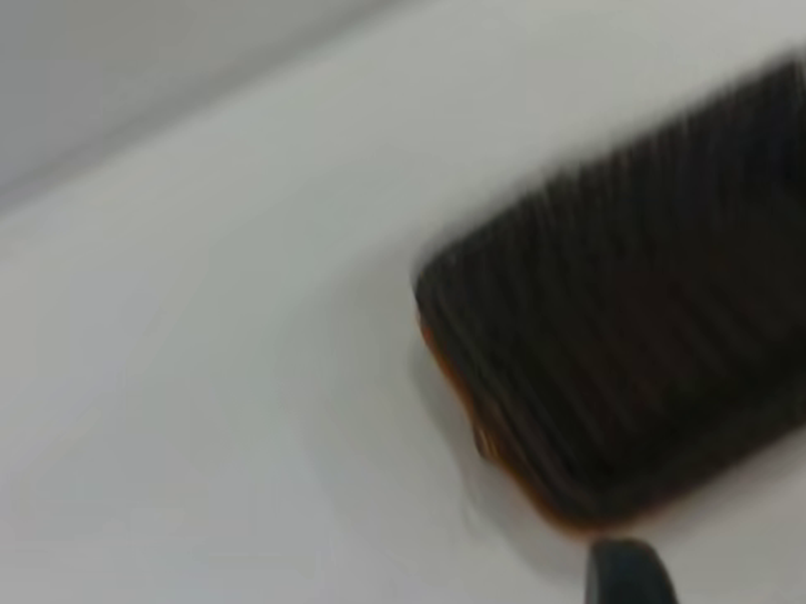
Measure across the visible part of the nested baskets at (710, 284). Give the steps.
Real size ≈ 18.9 cm
Opposite edges: (631, 141), (791, 429)
Apparent size = √((791 − 631)² + (429 − 141)²) = 329 px
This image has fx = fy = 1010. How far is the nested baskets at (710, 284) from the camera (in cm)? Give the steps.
Depth = focal length × real size / apparent size = 1010 × 18.9 / 329 = 58.0 cm
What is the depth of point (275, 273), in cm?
69.8
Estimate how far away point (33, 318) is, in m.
0.698
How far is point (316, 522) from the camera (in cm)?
63.3
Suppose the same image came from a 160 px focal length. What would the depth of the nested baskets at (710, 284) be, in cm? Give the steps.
Depth = focal length × real size / apparent size = 160 × 18.9 / 329 = 9.2 cm
